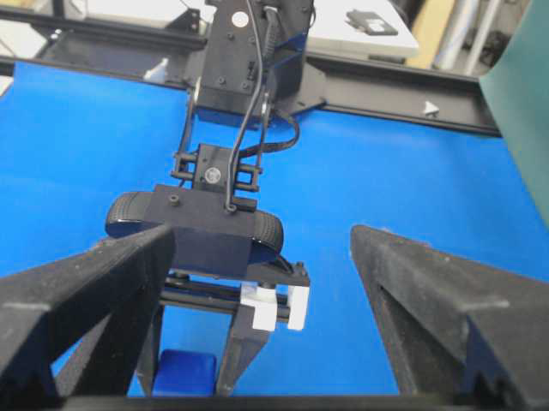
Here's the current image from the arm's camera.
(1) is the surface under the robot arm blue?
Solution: yes, it's blue.
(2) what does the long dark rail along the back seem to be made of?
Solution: it looks like it's made of metal.
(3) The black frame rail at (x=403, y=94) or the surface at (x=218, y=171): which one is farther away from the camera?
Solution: I'd go with the black frame rail at (x=403, y=94).
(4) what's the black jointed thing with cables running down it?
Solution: it's a robot arm with a gripper on the end.
